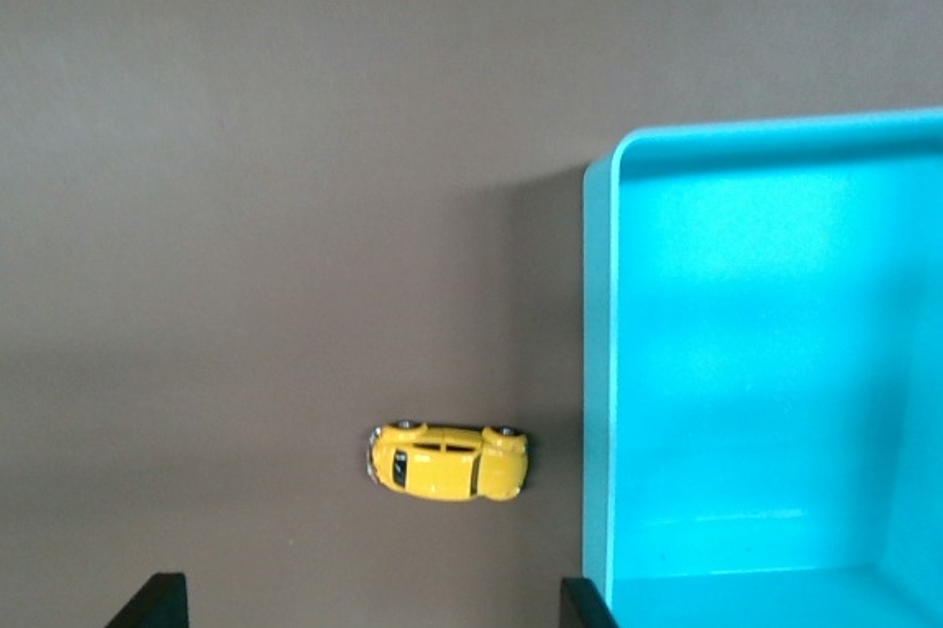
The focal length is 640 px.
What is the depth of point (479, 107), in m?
0.382
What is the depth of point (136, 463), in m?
0.448
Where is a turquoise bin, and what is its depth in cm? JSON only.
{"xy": [763, 505], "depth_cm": 45.3}
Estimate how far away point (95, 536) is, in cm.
46.4
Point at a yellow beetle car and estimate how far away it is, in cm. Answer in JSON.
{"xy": [420, 459], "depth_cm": 41.0}
